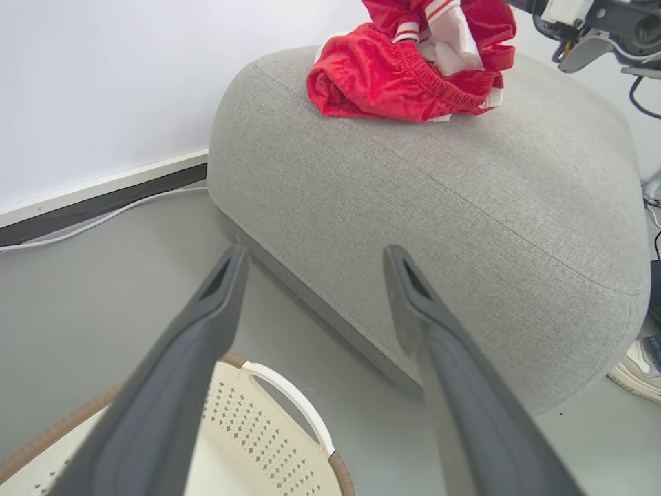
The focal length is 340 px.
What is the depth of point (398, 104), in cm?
31.9
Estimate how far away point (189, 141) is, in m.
0.60
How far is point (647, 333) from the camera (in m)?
0.66
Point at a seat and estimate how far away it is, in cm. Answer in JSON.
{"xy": [449, 207], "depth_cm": 30.4}
